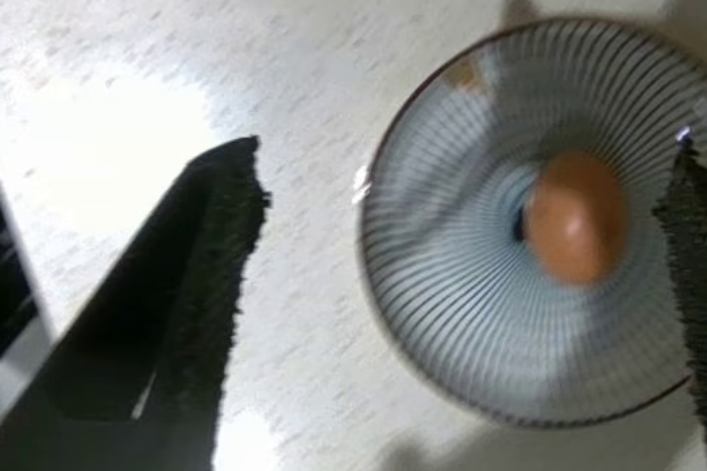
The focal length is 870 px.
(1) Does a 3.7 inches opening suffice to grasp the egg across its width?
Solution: Yes
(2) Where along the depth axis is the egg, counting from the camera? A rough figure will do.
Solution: 14 inches
